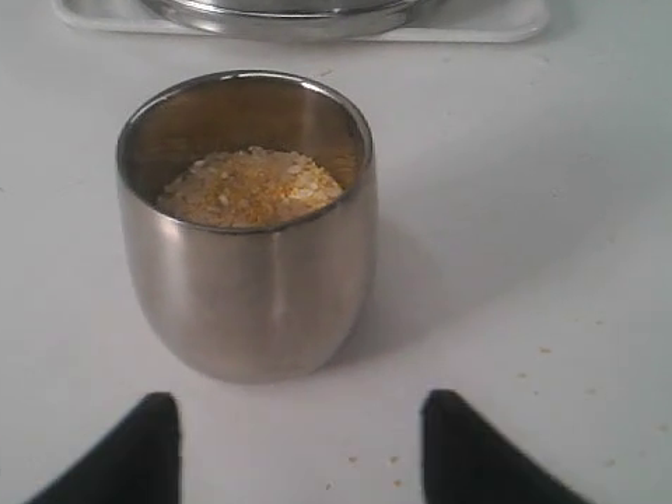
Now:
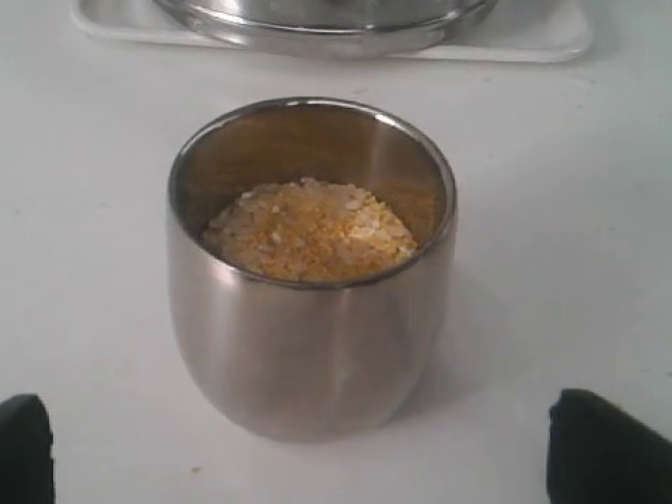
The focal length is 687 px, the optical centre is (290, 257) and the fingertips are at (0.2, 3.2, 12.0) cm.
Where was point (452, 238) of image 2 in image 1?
[372, 189]
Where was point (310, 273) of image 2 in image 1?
[244, 224]
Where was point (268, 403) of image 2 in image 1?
[216, 345]
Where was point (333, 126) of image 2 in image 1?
[270, 97]
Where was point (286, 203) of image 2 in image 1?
[234, 170]
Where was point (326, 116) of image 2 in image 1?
[262, 88]
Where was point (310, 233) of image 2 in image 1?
[253, 194]
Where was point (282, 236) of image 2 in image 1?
[229, 198]
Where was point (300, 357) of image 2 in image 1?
[238, 299]
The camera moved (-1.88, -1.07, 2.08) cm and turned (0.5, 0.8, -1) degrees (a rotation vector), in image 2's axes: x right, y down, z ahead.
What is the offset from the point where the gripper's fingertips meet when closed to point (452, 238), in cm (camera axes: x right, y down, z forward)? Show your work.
Match in image 1: (372, 189)
Lens distortion: small
With the camera's turn undone = (372, 189) rotated by (-0.5, -0.8, 1) degrees = (363, 197)
Disparity in x = 363 - 452 = -89 px
Pixels from centre = 363 - 290 = 73 px
Depth = (focal length * move right - pixels from centre * move ahead) / disparity = (687 * (-1.88) - 73 * 2.08) / (-89) = (-1291.56 - 151.84) / (-89) = -1443.4 / (-89) = 16.2 cm
Right of the camera = (x - centre x) * depth / focal length = (452 - 290) * 16.2 / 687 = 3.8 cm
Down from the camera = (y - centre y) * depth / focal length = (238 - 257) * 16.2 / 687 = -0.4 cm
Offset = (right, down, depth) - fingertips = (3.8, -0.4, 16.2) - (0.2, 3.2, 12.0) = (3.6, -3.6, 4.2) cm
Would closing now pinch that exact spot? no
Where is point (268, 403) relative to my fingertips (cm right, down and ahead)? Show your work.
Match in image 1: (216, 345)
Lens distortion: small
With the camera's turn undone = (216, 345) rotated by (-0.5, -0.8, 1) degrees = (205, 350)
Disparity in x = 205 - 268 = -63 px
Pixels from centre = 205 - 290 = -85 px
Depth = (focal length * move right - pixels from centre * move ahead) / disparity = (687 * (-1.88) - (-85) * 2.08) / (-63) = (-1291.56 - (-176.8)) / (-63) = -1114.76 / (-63) = 17.7 cm
Right of the camera = (x - centre x) * depth / focal length = (268 - 290) * 17.7 / 687 = -0.6 cm
Down from the camera = (y - centre y) * depth / focal length = (403 - 257) * 17.7 / 687 = 3.8 cm
Offset = (right, down, depth) - fingertips = (-0.6, 3.8, 17.7) - (0.2, 3.2, 12.0) = (-0.8, 0.6, 5.7) cm
Would closing now pinch that exact spot? no
